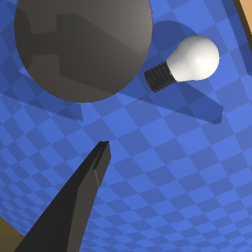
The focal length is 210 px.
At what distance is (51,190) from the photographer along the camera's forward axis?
0.670 feet

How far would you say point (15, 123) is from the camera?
0.169 meters

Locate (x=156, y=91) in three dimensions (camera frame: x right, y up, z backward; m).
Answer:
(0.017, 0.019, -0.114)

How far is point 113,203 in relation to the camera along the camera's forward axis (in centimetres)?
19.4

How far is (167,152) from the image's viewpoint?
0.151 m

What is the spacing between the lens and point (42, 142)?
17.2 centimetres

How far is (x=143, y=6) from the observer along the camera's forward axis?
0.100 meters

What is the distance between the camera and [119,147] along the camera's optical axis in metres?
0.157

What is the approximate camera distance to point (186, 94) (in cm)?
12.6

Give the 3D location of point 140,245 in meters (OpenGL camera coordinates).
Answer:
(0.010, -0.150, -0.234)

